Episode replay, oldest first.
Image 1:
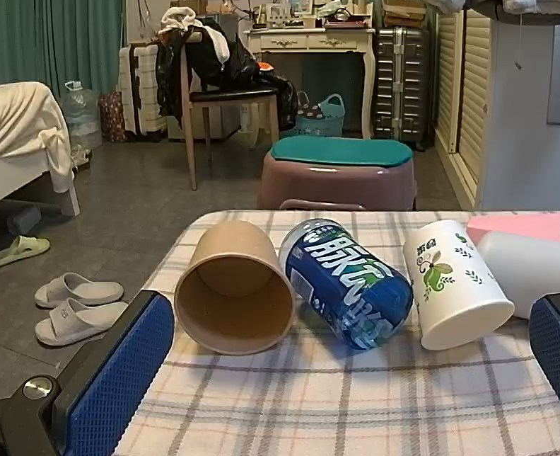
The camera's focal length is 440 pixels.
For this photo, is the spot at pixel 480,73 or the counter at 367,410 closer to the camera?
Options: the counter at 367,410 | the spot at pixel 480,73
the counter at 367,410
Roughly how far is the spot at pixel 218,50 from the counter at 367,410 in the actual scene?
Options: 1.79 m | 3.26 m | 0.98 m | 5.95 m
1.79 m
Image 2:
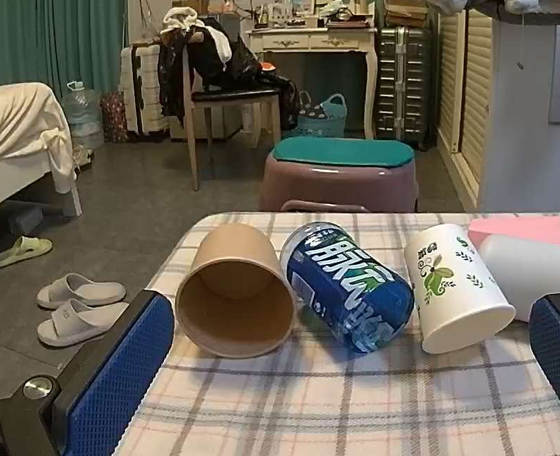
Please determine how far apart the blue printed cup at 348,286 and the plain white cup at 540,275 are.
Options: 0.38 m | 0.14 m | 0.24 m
0.14 m
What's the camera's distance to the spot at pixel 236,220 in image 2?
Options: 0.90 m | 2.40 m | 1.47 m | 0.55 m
0.55 m
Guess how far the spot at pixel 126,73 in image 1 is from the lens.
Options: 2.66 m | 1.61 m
2.66 m
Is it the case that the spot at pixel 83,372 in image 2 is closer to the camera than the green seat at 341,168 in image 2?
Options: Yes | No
Yes
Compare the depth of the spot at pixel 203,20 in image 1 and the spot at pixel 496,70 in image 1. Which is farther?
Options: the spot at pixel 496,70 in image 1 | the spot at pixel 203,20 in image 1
the spot at pixel 203,20 in image 1
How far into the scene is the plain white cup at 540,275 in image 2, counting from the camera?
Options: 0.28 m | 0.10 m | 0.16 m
0.28 m
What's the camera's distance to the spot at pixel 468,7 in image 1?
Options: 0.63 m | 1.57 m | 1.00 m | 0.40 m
1.00 m
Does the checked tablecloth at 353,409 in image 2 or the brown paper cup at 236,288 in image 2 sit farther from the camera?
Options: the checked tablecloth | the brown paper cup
the brown paper cup
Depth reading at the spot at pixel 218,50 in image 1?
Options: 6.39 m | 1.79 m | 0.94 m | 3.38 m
1.79 m
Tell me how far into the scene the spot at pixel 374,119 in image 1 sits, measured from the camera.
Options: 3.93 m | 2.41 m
2.41 m
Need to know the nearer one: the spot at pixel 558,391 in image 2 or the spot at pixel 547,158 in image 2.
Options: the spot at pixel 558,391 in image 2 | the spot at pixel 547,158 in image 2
the spot at pixel 558,391 in image 2
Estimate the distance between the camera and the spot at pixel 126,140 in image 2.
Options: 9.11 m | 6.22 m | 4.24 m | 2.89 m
2.89 m
